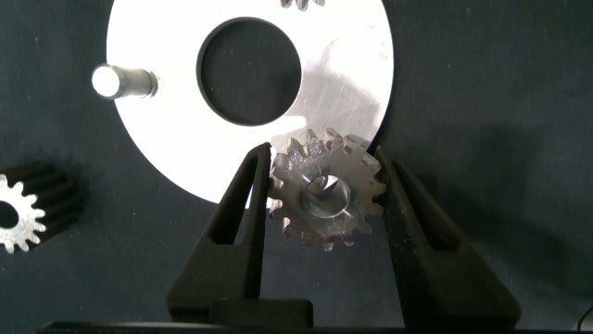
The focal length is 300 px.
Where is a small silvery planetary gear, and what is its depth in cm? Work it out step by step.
Pixel: (311, 168)
Edge pixels: (320, 238), (336, 133)
Apparent size = sqrt((336 - 320)**2 + (238 - 133)**2) = 106 px
Physical size ~ 3.9 cm
Depth = focal length * physical size / apparent size = 300 * 3.9 / 106 = 11.0 cm
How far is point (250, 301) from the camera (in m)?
0.06
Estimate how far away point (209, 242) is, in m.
0.08
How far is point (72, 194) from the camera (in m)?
0.16
